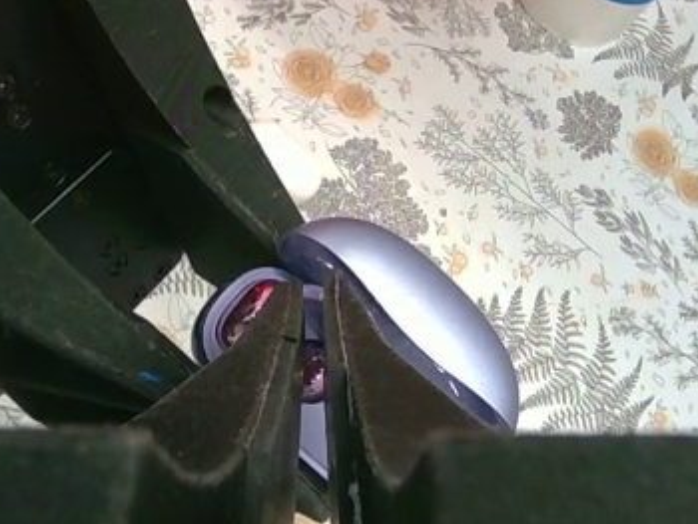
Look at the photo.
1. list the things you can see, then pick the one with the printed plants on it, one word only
Tablecloth
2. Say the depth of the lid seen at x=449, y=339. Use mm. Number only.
154
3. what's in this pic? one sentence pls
A dark gripper is over an open, shiny rounded case with something red and glossy inside, on a surface with a floral and fern print.
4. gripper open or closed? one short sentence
It's nearly closed, with just a narrow gap between the fingertips.
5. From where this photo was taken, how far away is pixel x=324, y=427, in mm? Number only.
165
